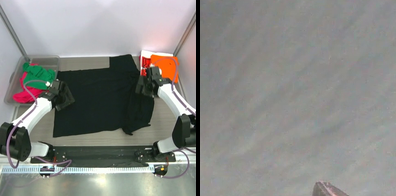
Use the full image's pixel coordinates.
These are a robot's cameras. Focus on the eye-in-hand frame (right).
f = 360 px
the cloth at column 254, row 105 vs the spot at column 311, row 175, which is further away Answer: the spot at column 311, row 175
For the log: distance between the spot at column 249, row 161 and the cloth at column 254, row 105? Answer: 39 mm
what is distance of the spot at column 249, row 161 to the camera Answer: 238 mm
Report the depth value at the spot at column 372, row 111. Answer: 271 mm
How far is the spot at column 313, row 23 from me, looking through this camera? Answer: 230 mm
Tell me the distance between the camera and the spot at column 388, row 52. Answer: 262 mm
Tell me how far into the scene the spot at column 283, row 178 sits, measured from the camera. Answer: 254 mm
